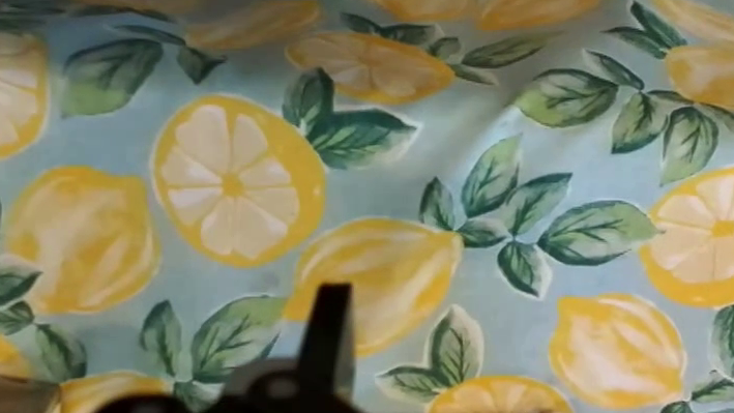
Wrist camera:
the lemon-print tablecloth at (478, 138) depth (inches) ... 13
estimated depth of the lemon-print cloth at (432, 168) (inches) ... 13
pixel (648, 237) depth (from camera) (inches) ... 14
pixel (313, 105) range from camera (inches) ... 13
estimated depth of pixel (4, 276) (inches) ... 14
